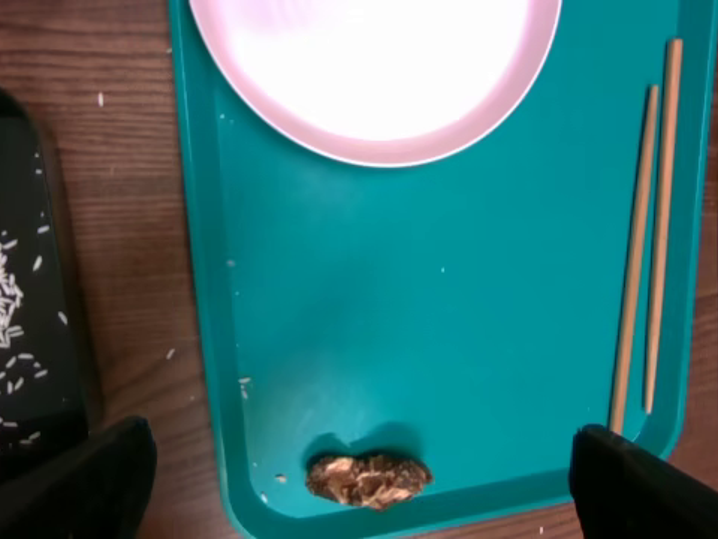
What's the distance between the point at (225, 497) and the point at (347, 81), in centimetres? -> 23.0 cm
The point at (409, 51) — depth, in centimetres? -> 25.3 cm
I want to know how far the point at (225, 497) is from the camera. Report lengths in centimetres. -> 26.3 cm
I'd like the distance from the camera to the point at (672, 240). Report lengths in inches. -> 12.2 in
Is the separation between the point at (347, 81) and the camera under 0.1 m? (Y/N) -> N
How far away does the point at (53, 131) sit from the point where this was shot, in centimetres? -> 23.1 cm
